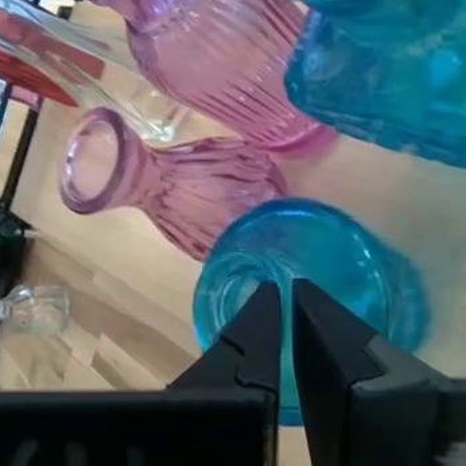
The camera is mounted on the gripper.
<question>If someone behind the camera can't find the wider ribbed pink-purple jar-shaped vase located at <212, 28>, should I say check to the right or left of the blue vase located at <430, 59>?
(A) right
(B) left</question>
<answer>B</answer>
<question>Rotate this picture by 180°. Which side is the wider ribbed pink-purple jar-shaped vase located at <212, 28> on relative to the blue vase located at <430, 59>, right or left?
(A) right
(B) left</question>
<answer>A</answer>
